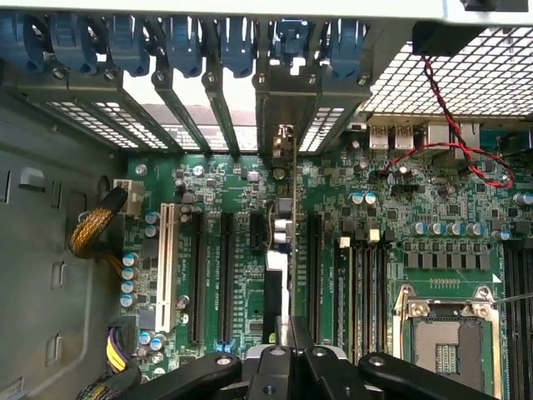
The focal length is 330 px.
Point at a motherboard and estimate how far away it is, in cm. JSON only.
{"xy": [400, 253], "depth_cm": 23.5}
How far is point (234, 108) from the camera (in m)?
0.16
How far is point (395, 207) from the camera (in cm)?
23.8
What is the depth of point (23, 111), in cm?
14.5
